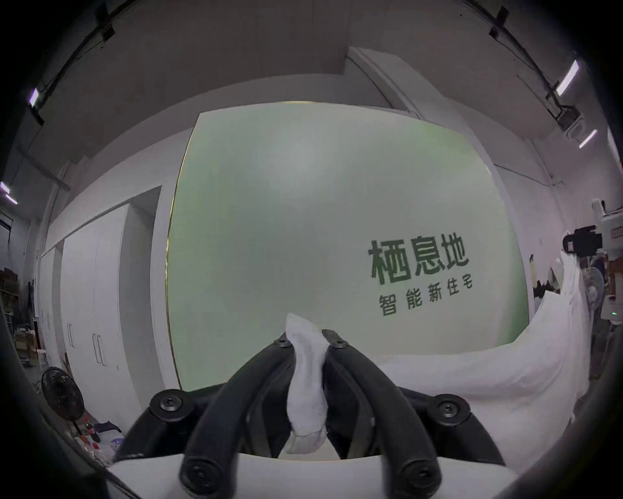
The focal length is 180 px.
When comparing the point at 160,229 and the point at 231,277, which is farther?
the point at 160,229

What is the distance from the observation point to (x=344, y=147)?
43.0 centimetres

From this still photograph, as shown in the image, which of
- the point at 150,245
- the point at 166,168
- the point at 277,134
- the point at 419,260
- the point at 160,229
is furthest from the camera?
the point at 150,245

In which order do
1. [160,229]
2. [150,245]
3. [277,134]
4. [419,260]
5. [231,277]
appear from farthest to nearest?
[150,245], [160,229], [277,134], [419,260], [231,277]

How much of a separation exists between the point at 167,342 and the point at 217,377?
754 mm

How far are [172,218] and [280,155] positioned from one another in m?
0.29

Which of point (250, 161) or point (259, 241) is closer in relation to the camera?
point (259, 241)

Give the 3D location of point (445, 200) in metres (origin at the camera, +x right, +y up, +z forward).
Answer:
(0.385, 0.142, 0.426)

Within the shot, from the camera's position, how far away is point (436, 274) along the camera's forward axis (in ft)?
1.19

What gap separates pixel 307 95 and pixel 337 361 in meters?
2.12

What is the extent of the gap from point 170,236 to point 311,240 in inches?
11.88

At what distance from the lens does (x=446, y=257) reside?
37.8 centimetres

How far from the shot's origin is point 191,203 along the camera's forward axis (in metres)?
0.34

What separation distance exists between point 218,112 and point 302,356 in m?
0.66

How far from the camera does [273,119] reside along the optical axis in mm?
437

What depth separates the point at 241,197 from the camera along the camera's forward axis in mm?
361

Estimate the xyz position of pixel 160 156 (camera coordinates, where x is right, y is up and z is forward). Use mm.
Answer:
(-1260, 786, 1066)

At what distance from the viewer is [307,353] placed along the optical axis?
0.305 ft

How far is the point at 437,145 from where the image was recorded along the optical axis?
0.50 meters

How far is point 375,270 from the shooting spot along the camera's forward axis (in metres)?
0.35

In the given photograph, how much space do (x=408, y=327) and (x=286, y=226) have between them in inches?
12.70

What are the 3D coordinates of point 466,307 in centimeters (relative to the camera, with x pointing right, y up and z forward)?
(39.1, -14.3, 34.6)

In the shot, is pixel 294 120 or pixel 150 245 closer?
pixel 294 120
